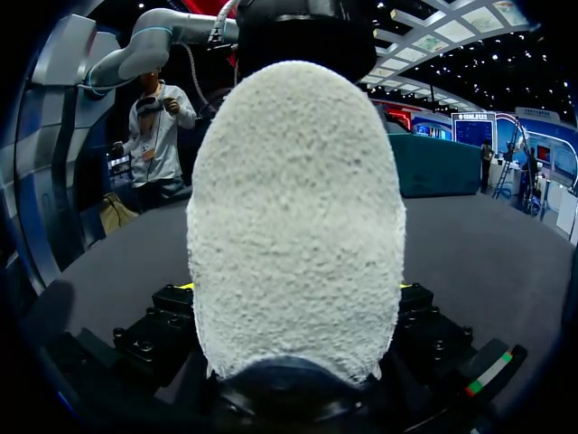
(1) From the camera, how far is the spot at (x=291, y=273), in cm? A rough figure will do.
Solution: Around 4 cm
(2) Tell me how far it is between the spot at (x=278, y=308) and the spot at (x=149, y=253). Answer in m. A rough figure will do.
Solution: Around 0.25 m
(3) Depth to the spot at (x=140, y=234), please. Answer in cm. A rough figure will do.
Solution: Around 25 cm
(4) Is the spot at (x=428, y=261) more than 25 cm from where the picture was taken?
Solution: No
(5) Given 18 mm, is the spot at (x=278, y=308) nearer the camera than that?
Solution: No
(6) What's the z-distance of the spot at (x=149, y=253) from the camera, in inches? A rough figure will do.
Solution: Around 8 in
